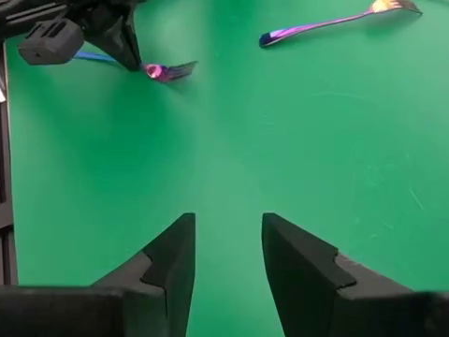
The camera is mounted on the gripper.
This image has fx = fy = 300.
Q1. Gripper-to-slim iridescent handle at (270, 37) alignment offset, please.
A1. Translate 7.2 centimeters right and 7.7 centimeters up.

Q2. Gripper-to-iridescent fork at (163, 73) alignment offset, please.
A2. Translate 5.3 centimeters left and 3.8 centimeters up.

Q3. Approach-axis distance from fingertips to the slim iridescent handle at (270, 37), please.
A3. 29.1 centimeters or so.

